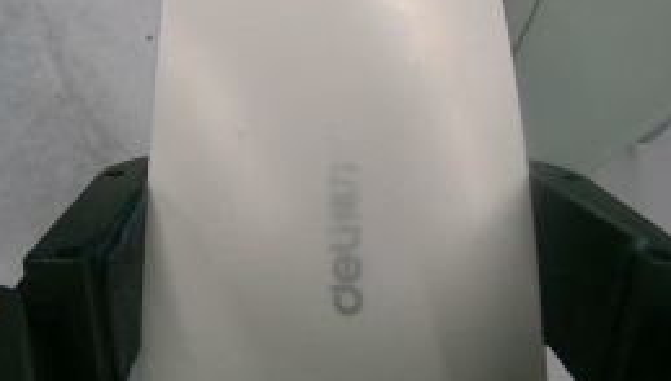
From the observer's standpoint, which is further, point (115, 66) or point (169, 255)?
point (115, 66)

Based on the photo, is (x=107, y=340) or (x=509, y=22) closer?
(x=107, y=340)

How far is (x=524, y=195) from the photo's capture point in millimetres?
93

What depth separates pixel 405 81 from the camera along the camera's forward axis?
0.297 feet

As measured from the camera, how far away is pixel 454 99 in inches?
3.60

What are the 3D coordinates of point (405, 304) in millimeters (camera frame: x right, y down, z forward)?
(10, 17, 85)

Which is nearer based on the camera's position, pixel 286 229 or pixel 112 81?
pixel 286 229

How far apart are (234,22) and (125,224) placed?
37 mm

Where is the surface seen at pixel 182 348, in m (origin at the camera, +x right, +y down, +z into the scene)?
(-0.023, 0.024, 0.083)

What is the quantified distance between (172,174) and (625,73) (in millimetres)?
103

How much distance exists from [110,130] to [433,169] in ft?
0.422

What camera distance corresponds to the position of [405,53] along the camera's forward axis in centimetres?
9.1

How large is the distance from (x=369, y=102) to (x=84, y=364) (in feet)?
0.182

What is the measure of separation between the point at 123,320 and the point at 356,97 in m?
0.048

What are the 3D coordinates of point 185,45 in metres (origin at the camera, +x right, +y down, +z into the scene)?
(-0.025, -0.024, 0.089)

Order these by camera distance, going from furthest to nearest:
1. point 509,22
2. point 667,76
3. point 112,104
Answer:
point 112,104 > point 509,22 > point 667,76

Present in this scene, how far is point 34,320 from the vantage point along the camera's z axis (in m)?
0.068

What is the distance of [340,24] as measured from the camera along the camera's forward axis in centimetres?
9.1

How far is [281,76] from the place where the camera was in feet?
0.291

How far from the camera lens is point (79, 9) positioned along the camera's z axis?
203 mm

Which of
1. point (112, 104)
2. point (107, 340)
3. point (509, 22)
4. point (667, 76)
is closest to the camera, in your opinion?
point (107, 340)

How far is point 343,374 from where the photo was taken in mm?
84

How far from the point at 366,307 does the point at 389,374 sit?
0.010 m
